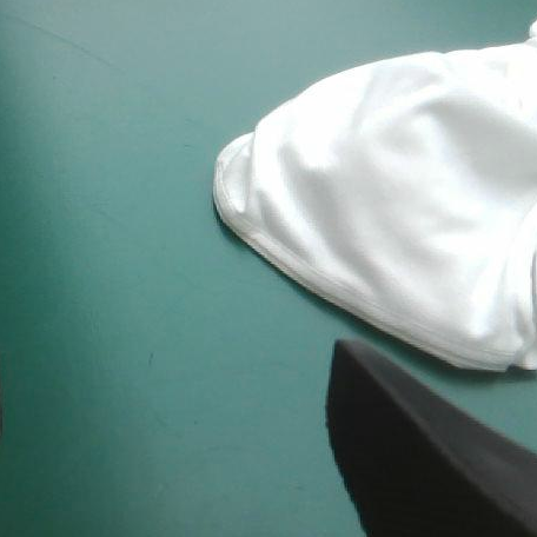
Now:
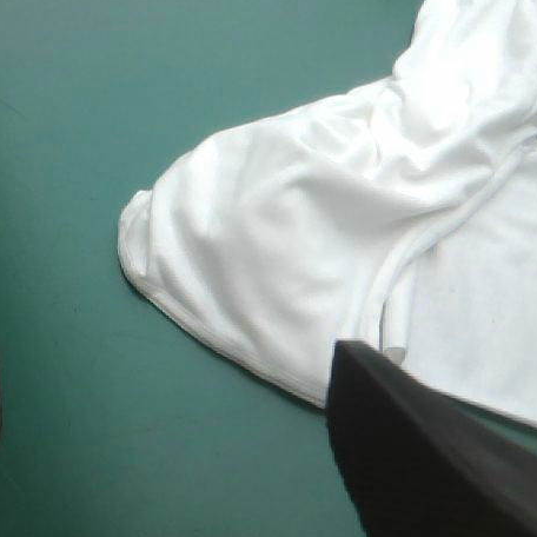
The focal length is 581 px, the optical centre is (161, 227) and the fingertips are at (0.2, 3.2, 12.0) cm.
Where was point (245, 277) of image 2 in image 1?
[362, 210]
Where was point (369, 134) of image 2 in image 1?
[508, 82]
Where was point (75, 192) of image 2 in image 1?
[169, 140]
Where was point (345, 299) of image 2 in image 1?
[487, 241]
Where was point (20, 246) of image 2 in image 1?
[107, 185]
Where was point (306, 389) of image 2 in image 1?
[438, 340]
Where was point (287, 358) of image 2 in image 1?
[415, 303]
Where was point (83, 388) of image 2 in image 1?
[166, 322]
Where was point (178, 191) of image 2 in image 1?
[284, 127]
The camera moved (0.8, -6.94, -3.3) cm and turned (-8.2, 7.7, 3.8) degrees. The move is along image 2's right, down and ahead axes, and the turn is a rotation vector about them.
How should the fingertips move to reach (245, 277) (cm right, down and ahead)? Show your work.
In image 1: (362, 210)
Lens distortion: small
With the camera's turn undone = (362, 210) rotated by (8.2, -7.7, -3.8) degrees = (276, 117)
Parallax in y = 117 - 277 = -160 px
Pixels from centre = 117 - 227 = -110 px
Depth = (focal length · move down - pixels from centre · move ahead) / parallax = (581 · (-6.94) - (-110) · (-3.3)) / (-160) = (-4032.14 - 363) / (-160) = -4395.14 / (-160) = 27.5 cm
Right of the camera = (x - centre x) · depth / focal length = (245 - 161) · 27.5 / 581 = 4.0 cm
Down from the camera = (y - centre y) · depth / focal length = (277 - 227) · 27.5 / 581 = 2.4 cm
Offset = (right, down, depth) - fingertips = (4.0, 2.4, 27.5) - (0.2, 3.2, 12.0) = (3.8, -0.8, 15.5) cm
Would the fingertips close on that exact spot? no
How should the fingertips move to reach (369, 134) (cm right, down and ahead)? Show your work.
In image 1: (508, 82)
Lens distortion: small
With the camera's turn undone = (508, 82) rotated by (8.2, -7.7, -3.8) degrees = (410, -17)
Parallax in y = -17 - 134 = -151 px
Pixels from centre = -17 - 227 = -244 px
Depth = (focal length · move down - pixels from centre · move ahead) / parallax = (581 · (-6.94) - (-244) · (-3.3)) / (-151) = (-4032.14 - 805.2) / (-151) = -4837.34 / (-151) = 32.0 cm
Right of the camera = (x - centre x) · depth / focal length = (369 - 161) · 32.0 / 581 = 11.5 cm
Down from the camera = (y - centre y) · depth / focal length = (134 - 227) · 32.0 / 581 = -5.1 cm
Offset = (right, down, depth) - fingertips = (11.5, -5.1, 32.0) - (0.2, 3.2, 12.0) = (11.3, -8.3, 20.0) cm
Would the fingertips close on that exact spot? no
